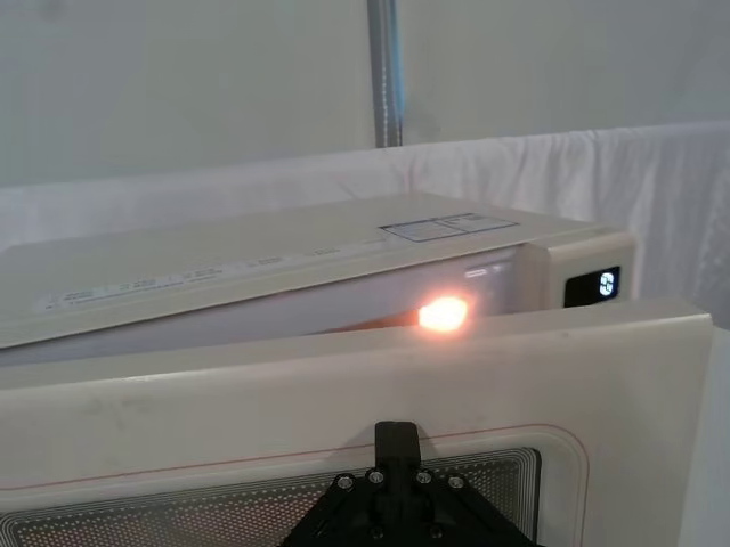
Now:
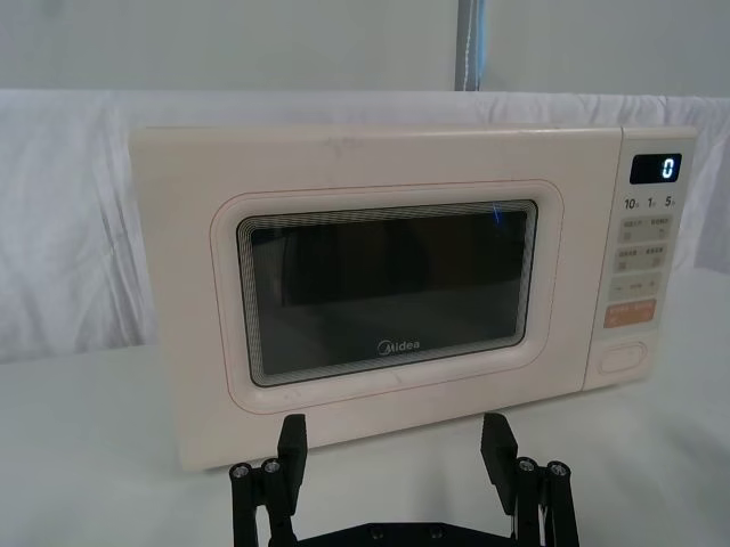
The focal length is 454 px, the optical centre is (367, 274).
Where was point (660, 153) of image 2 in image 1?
[596, 270]
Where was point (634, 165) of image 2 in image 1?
[567, 289]
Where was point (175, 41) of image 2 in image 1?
[36, 105]
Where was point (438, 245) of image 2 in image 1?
hidden
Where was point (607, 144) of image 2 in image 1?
[531, 273]
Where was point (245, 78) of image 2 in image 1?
[131, 140]
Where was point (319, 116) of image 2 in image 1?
[208, 199]
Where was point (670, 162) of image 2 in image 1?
[608, 276]
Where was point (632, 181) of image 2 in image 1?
[567, 305]
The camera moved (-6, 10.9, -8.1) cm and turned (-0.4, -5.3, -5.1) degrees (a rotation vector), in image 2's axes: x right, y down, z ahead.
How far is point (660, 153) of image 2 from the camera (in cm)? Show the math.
Match in image 1: (596, 270)
Lens distortion: small
Without the rotation = (596, 270) rotated by (0.4, 5.3, 5.1) degrees = (651, 290)
Parallax in y = 290 - 153 = 137 px
Pixels from centre = 290 - 274 = 16 px
Depth = (focal length * move down - pixels from centre * move ahead) / parallax = (454 * 10.9 - 16 * (-8.1)) / 137 = (4948.6 - (-129.6)) / 137 = 5078.2 / 137 = 37.1 cm
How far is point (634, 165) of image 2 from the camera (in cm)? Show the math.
Match in image 1: (567, 289)
Lens distortion: small
Without the rotation = (567, 289) rotated by (0.4, 5.3, 5.1) degrees = (617, 307)
Parallax in y = 307 - 165 = 142 px
Pixels from centre = 307 - 274 = 33 px
Depth = (focal length * move down - pixels from centre * move ahead) / parallax = (454 * 10.9 - 33 * (-8.1)) / 142 = (4948.6 - (-267.3)) / 142 = 5215.9 / 142 = 36.7 cm
